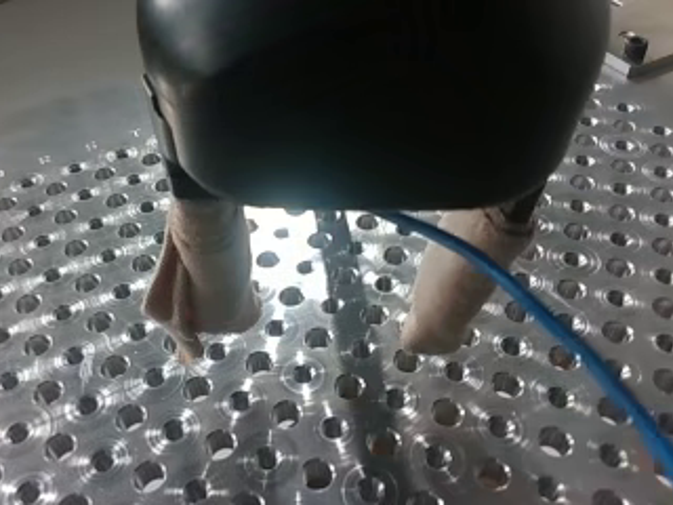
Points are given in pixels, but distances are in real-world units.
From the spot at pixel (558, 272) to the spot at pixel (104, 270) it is 15.5 cm.
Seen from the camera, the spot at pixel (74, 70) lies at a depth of 33.1 cm.
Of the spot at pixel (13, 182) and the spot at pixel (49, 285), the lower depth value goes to the spot at pixel (49, 285).
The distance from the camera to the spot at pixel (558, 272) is 21.5 cm.
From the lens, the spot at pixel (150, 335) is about 20.1 cm away.
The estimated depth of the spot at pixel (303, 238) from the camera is 23.1 cm.
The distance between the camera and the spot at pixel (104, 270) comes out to 22.3 cm.
